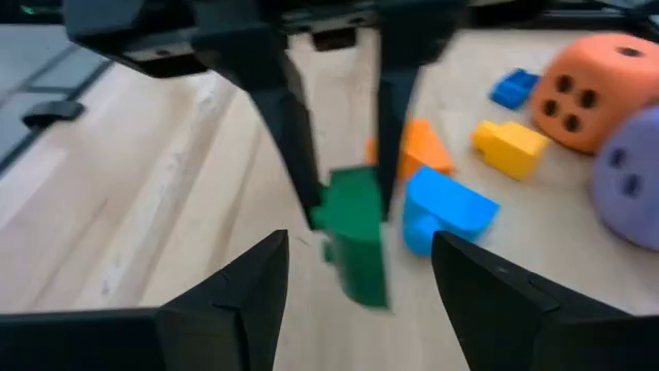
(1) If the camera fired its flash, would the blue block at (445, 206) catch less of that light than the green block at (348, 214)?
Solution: yes
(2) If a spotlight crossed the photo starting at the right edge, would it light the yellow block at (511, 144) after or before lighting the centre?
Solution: before
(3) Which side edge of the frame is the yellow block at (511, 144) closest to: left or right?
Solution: right
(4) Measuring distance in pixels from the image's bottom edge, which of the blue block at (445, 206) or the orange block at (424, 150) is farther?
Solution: the orange block
